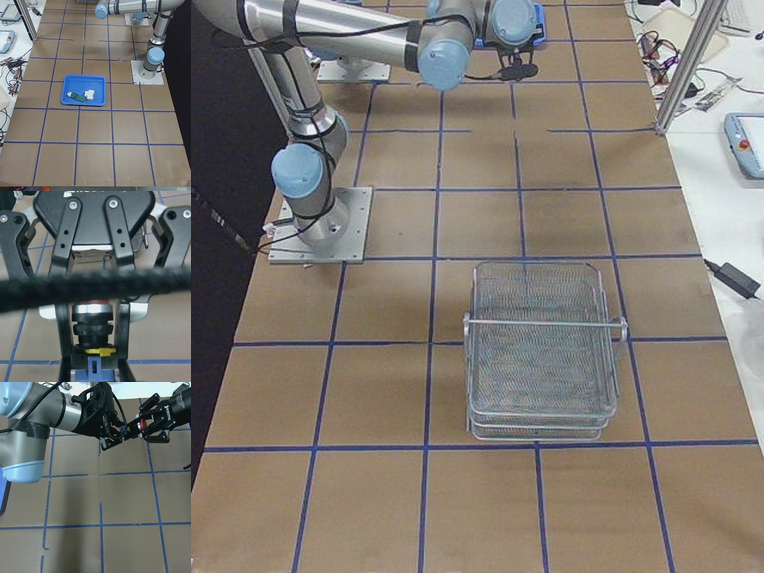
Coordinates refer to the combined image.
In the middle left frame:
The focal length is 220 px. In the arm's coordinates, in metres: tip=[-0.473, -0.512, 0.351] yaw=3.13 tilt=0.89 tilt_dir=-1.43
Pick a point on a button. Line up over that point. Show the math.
Button: at (92, 320)
Where the gripper would land: (92, 371)
Offset right in the image ≈ 0.007 m
Offset up in the image ≈ 0.017 m
Image right, in the arm's axes = (cos(yaw), sin(yaw)) = (cos(3.13), sin(3.13)) = (-1.000, 0.012)
Image up, in the arm's axes = (-sin(yaw), cos(yaw)) = (-0.012, -1.000)
Move = offset right × image right + offset up × image up = 0.007 × (-1.000, 0.012) + 0.017 × (-0.012, -1.000) = (-0.007, -0.017) m
Goal = tip + move = (-0.473, -0.512) + (-0.007, -0.017) = (-0.480, -0.529) m
Length of the move = √((-0.007)² + (-0.017)²) = 0.018 m
Lined up before moving (within 0.02 m)? 0.018 < 0.02, so yes
